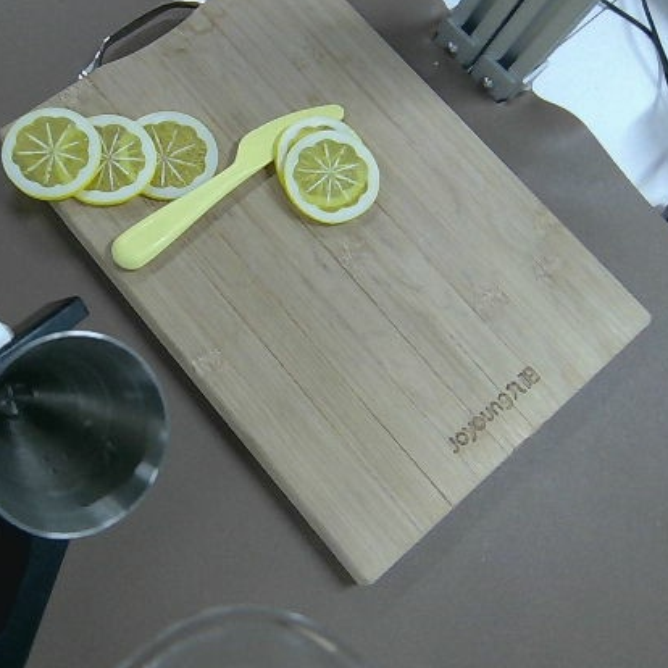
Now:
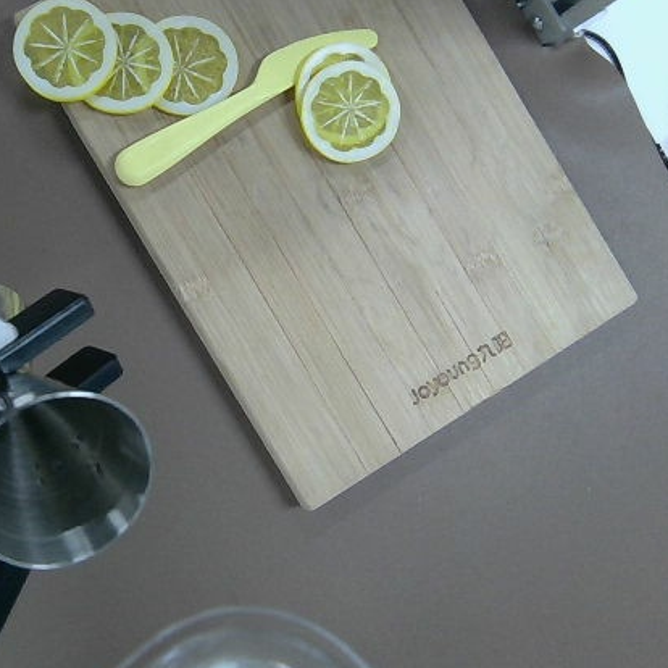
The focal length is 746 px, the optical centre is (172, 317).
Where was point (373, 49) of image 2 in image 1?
[342, 120]
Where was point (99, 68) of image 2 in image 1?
[86, 165]
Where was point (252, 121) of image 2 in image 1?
[239, 197]
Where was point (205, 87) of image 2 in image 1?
[189, 172]
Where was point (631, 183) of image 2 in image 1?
[614, 212]
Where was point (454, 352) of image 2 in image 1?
[483, 393]
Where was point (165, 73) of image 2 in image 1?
[149, 163]
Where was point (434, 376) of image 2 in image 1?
[469, 421]
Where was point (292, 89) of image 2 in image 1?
[272, 163]
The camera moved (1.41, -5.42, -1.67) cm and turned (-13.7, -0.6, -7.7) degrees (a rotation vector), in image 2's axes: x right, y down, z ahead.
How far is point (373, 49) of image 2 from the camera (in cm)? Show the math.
In image 1: (342, 120)
Lens distortion: small
Corrected for the turn = (342, 120) rotated by (13.7, 0.6, 7.7) degrees = (407, -59)
Shift in y = -59 − 49 = -108 px
Pixels from centre = -59 − 317 = -376 px
Depth = (focal length × move down − pixels from centre × move ahead) ÷ shift = (746 × (-5.42) − (-376) × (-1.67)) ÷ (-108) = (-4043.32 − 627.92) ÷ (-108) = -4671.24 ÷ (-108) = 43.3 cm
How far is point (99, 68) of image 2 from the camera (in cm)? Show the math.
In image 1: (86, 165)
Lens distortion: small
Corrected for the turn = (86, 165) rotated by (13.7, 0.6, 7.7) degrees = (123, -44)
Shift in y = -44 − 68 = -112 px
Pixels from centre = -44 − 317 = -361 px
Depth = (focal length × move down − pixels from centre × move ahead) ÷ shift = (746 × (-5.42) − (-361) × (-1.67)) ÷ (-112) = (-4043.32 − 602.87) ÷ (-112) = -4646.19 ÷ (-112) = 41.5 cm
